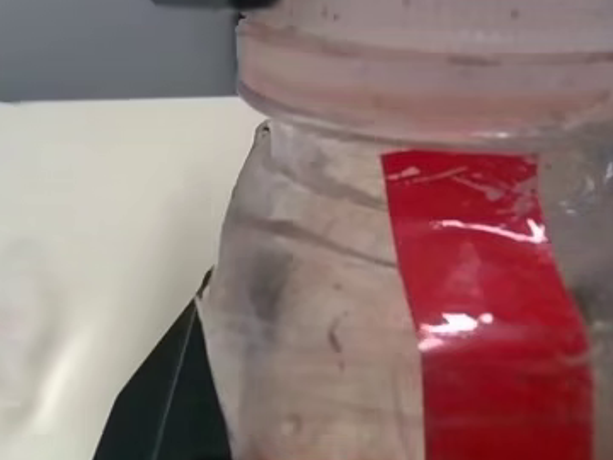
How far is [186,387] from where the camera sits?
0.07 m

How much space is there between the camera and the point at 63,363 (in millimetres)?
311

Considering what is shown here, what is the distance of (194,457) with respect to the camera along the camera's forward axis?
61 millimetres

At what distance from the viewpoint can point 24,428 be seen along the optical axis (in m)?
0.28

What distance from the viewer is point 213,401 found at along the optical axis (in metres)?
0.06

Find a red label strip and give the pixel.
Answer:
(504, 411)

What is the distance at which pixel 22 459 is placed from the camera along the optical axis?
269 mm

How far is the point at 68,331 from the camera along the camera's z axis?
328mm
